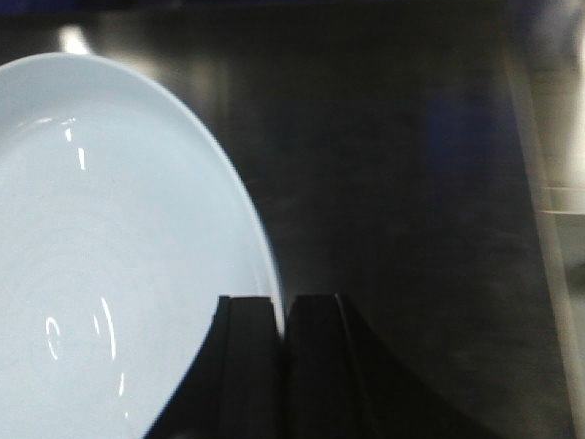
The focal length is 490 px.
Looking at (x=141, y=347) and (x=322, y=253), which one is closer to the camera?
(x=141, y=347)

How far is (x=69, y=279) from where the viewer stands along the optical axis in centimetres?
16.2

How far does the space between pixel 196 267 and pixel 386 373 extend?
0.08 m

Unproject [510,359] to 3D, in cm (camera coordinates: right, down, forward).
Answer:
(11.4, 7.3, 26.9)

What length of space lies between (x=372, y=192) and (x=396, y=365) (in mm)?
229

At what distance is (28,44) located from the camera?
15.24 inches

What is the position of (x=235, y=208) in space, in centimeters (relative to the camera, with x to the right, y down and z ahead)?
(-1.7, -0.3, 14.4)

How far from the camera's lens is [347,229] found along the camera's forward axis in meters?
0.30

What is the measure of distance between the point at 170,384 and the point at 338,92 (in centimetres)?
24.8

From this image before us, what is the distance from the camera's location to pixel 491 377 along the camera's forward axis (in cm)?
26.7

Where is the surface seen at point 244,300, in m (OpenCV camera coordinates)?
(-0.011, 0.018, 0.111)

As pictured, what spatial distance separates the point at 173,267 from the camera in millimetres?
153

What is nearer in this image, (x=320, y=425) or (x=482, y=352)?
(x=320, y=425)

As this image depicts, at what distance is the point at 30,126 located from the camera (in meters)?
0.17

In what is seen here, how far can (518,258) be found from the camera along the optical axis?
287mm

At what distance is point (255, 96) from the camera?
1.151ft

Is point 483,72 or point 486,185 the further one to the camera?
point 483,72

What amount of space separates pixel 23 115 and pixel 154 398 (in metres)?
0.10

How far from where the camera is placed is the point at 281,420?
79 mm

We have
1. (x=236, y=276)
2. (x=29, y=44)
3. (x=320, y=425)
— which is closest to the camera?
(x=320, y=425)

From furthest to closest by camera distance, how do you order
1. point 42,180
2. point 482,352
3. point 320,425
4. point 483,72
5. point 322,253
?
point 483,72, point 322,253, point 482,352, point 42,180, point 320,425

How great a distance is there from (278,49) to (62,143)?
23.2cm

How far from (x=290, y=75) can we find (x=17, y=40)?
22.5cm
